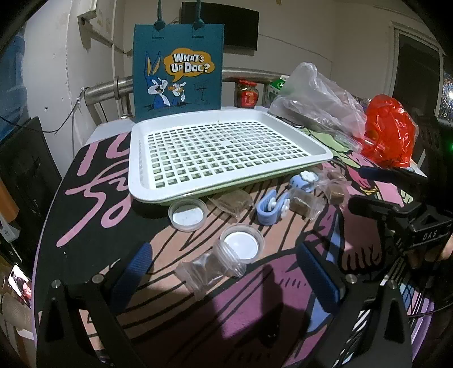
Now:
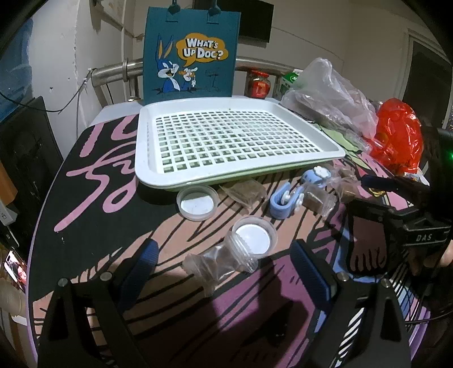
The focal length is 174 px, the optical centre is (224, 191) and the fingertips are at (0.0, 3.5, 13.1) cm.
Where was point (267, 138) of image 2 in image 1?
[255, 147]
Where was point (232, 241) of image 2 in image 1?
[220, 248]
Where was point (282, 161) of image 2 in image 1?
[270, 169]
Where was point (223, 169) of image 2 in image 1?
[211, 181]
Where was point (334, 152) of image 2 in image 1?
[322, 155]
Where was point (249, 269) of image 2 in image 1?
[237, 273]
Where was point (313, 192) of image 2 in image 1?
[300, 197]
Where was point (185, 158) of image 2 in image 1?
[175, 173]
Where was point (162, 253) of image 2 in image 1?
[157, 262]
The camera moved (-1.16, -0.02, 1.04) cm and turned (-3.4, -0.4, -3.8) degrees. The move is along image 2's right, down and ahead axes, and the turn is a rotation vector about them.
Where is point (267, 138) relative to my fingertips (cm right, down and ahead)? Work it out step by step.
Match in image 1: (255, 147)
Lens distortion: small
Without the rotation = (255, 147) rotated by (3.4, 0.4, 3.8) degrees = (260, 138)
Shift in x = 260 - 267 = -7 px, too small to triangulate
Estimated depth ~ 28.6 cm
Right of the camera ~ 7.5 cm
Down from the camera ~ -9.3 cm
Offset = (right, down, depth) - fingertips = (7.5, -9.3, 28.6) - (0.0, 3.5, 13.1) = (7.5, -12.8, 15.5) cm
Between the fingers? no
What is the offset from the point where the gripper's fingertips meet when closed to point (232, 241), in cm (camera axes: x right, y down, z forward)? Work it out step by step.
Match in image 1: (220, 248)
Lens distortion: small
Without the rotation = (220, 248) rotated by (3.4, 0.4, 3.8) degrees = (218, 236)
Shift in x = 218 - 232 = -14 px
Pixels from centre = 218 - 224 = -6 px
Depth = (focal length * move right - pixels from centre * move ahead) / shift = (174 * (-1.16) - (-6) * 1.04) / (-14) = (-201.84 - (-6.24)) / (-14) = -195.6 / (-14) = 14.0 cm
Right of the camera = (x - centre x) * depth / focal length = (232 - 224) * 14.0 / 174 = 0.6 cm
Down from the camera = (y - centre y) * depth / focal length = (241 - 191) * 14.0 / 174 = 4.0 cm
Offset = (right, down, depth) - fingertips = (0.6, 4.0, 14.0) - (0.0, 3.5, 13.1) = (0.6, 0.5, 0.9) cm
Between the fingers? maybe
